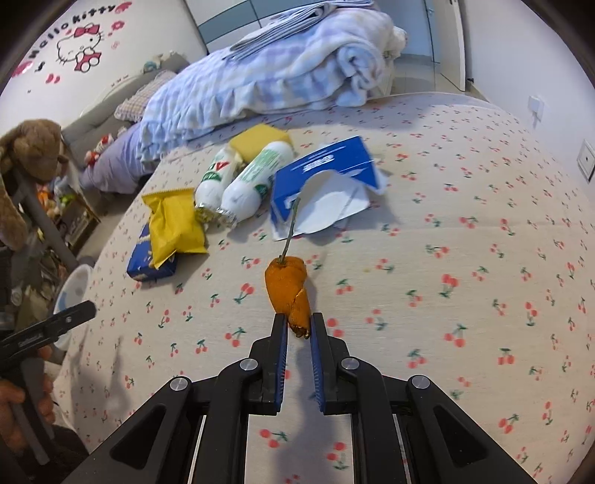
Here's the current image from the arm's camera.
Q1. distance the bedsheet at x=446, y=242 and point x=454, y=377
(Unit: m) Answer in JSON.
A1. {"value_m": 0.099}

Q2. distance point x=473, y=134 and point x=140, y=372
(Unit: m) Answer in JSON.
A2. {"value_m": 0.484}

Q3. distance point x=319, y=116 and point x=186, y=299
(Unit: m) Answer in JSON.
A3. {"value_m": 0.330}

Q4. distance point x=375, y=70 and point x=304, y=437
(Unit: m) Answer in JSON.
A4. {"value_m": 0.394}

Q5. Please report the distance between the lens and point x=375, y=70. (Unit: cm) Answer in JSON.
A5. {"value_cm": 22.0}

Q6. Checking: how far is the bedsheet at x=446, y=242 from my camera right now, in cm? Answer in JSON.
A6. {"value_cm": 15.0}

